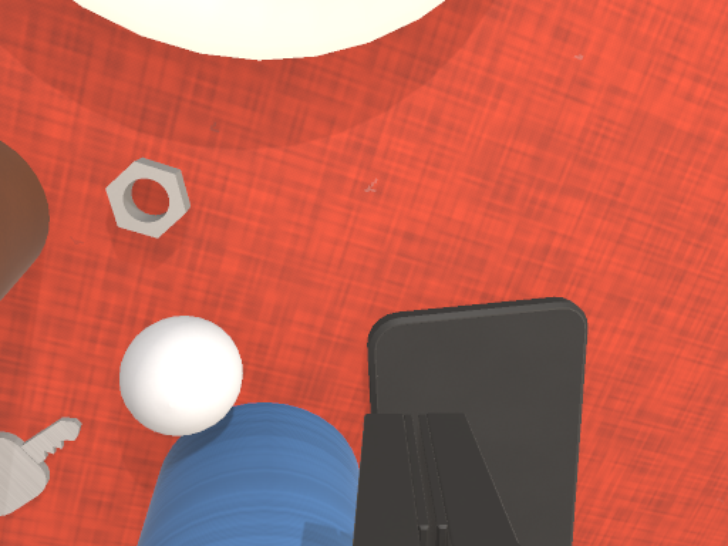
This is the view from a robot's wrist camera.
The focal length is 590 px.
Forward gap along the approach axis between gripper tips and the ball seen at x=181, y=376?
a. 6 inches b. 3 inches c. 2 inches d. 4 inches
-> c
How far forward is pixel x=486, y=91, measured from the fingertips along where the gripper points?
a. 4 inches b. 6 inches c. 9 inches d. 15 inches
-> a
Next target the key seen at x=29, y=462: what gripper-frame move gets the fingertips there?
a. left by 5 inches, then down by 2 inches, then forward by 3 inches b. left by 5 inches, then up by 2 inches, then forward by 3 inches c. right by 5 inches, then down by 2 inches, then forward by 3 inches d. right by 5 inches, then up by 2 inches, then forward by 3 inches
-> a
